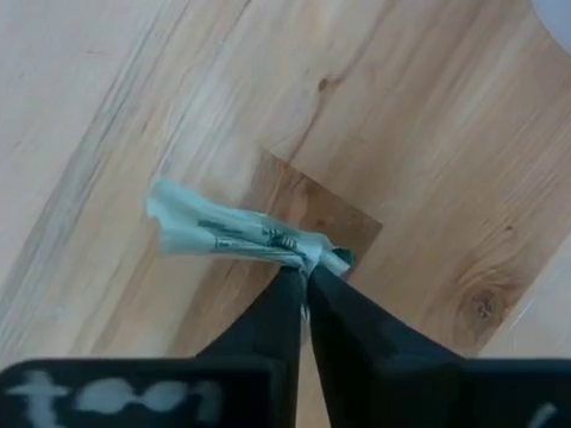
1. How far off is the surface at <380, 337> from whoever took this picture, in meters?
roughly 0.066 meters
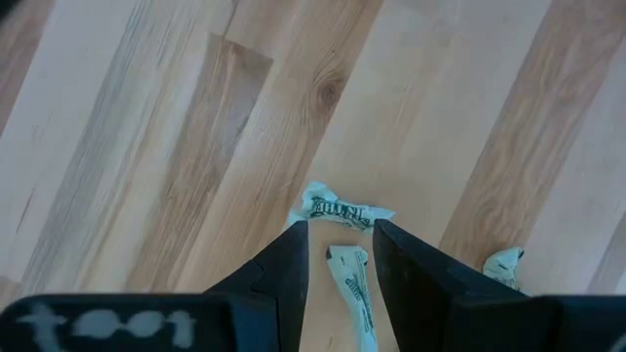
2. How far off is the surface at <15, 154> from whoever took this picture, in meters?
roughly 0.187 meters
